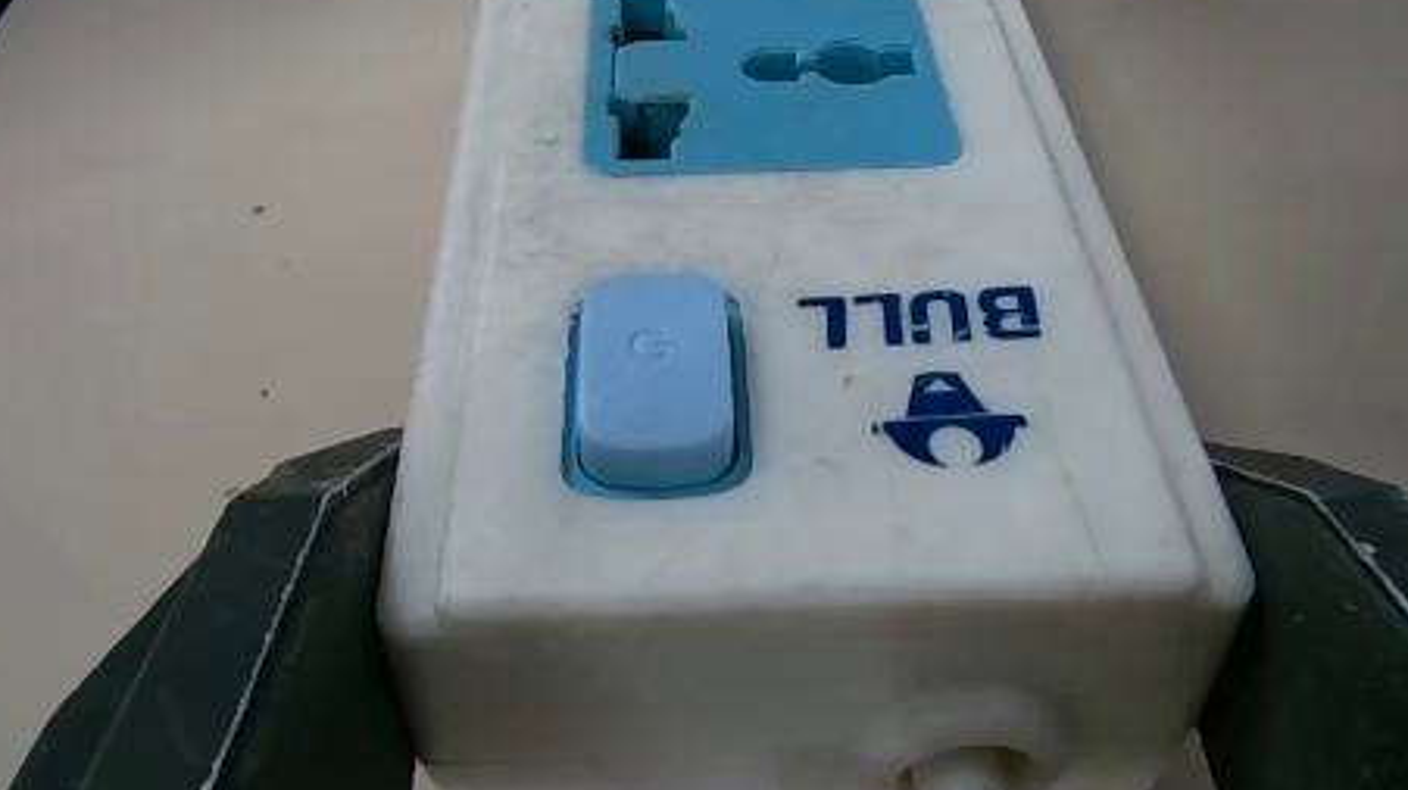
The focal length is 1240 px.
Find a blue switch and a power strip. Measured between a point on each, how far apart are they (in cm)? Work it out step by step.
Blue switch: at (657, 351), depth: about 8.5 cm
Power strip: at (810, 485), depth: about 8.1 cm
Difference in the image plane: about 1.3 cm
Depth difference = 8.5 - 8.1 = 0.4 cm
Total distance = sqrt(difference in the image plane^2 + depth difference^2) = sqrt(1.3^2 + 0.4^2) = 1.4 cm
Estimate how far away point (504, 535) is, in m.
0.079
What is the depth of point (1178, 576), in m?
0.076
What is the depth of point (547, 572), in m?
0.077
